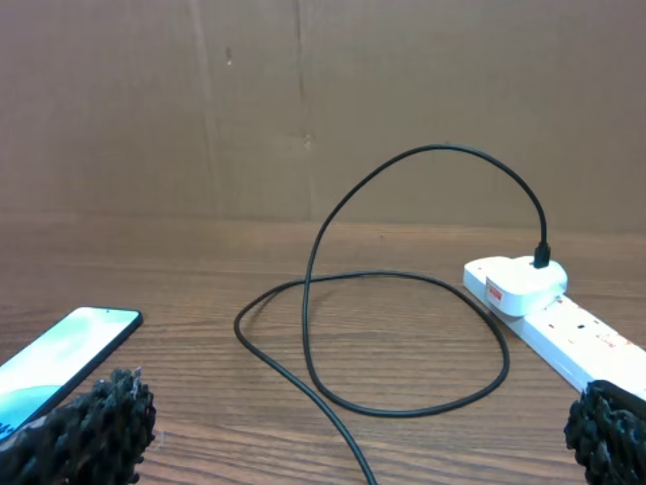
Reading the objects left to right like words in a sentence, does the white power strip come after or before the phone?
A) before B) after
B
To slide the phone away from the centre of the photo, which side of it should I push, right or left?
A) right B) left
A
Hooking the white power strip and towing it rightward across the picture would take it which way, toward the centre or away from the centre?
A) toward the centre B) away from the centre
B
